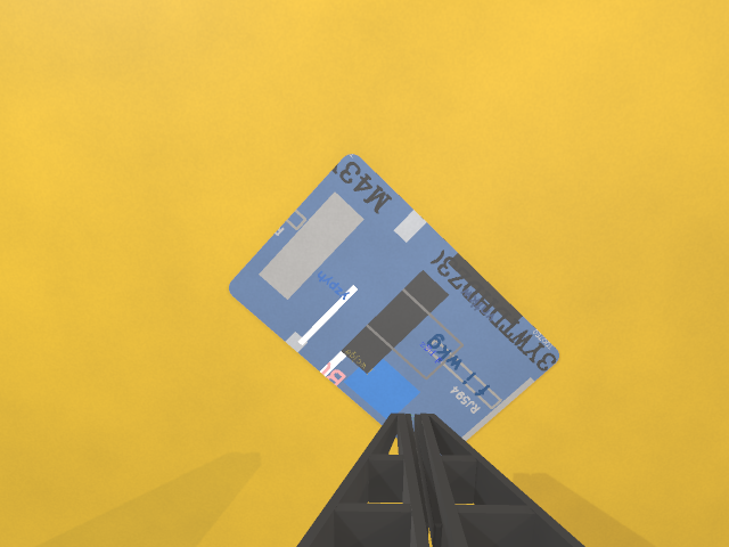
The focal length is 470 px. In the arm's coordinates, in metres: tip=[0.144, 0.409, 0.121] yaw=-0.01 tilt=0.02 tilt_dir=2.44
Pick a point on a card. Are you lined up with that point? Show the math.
Card: pixel (390, 307)
Going straight down, the gripper lands at: (401, 346)
Gap right in the picture: about -0.004 m
Gap up in the picture: about 0.012 m
Picture right, in the arm's axes = (cos(yaw), sin(yaw)) = (cos(-0.01), sin(-0.01)) = (1.000, -0.010)
Picture up, in the arm's axes = (-sin(yaw), cos(yaw)) = (0.010, 1.000)
Move = gap right * picture right + gap up * picture up = -0.004 * (1.000, -0.010) + 0.012 * (0.010, 1.000) = (-0.004, 0.012) m
Goal = tip + move = (0.144, 0.409) + (-0.004, 0.012) = (0.140, 0.421) m
Distance to move = sqrt((-0.004)^2 + 0.012^2) = 0.013 m
Lined up (within 0.02 m)? 0.013 < 0.02, so yes
